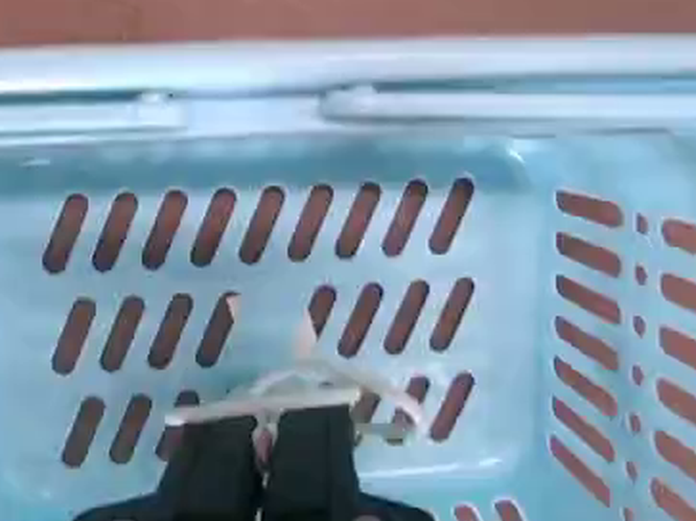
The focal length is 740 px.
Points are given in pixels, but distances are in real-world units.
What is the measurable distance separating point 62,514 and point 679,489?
0.863ft

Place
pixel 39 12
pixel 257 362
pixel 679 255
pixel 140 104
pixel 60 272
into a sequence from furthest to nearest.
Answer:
pixel 257 362 → pixel 60 272 → pixel 39 12 → pixel 679 255 → pixel 140 104

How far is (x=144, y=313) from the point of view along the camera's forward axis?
0.338 metres

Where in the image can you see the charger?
(307,399)

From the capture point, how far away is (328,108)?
0.160 meters

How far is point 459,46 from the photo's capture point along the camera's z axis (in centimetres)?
15.5

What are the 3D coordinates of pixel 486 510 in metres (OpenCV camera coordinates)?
(0.063, 0.115, 0.353)

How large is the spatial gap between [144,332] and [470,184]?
0.165 meters

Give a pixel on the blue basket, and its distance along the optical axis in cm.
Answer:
(255, 67), 15.2 cm

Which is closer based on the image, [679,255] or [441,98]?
[441,98]

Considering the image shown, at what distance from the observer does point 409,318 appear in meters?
0.356

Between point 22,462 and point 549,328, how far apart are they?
0.252 meters

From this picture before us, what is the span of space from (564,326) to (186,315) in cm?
17.0

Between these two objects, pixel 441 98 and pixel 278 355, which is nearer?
pixel 441 98

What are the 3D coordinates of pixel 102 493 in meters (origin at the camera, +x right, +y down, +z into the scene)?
(-0.117, 0.110, 0.355)

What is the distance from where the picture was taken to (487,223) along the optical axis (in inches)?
13.77

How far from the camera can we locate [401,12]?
0.323m

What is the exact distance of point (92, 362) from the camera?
13.39 inches

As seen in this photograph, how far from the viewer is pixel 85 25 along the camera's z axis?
307 mm
